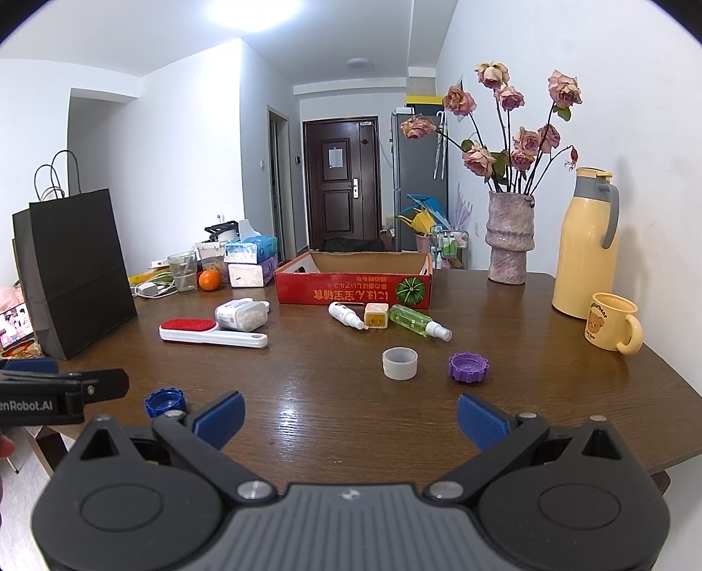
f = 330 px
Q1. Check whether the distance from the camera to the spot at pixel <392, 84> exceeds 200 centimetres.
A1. Yes

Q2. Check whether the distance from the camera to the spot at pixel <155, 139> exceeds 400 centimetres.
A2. No

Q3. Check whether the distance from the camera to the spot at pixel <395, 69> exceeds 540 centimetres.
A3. No

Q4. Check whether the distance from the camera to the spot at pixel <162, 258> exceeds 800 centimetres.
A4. No

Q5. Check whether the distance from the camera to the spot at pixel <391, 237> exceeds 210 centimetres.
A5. Yes

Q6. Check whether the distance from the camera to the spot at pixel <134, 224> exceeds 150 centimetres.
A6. Yes

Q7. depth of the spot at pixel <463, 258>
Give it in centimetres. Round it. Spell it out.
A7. Two hundred thirty-four centimetres

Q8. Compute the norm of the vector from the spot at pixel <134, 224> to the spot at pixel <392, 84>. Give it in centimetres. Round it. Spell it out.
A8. Four hundred centimetres

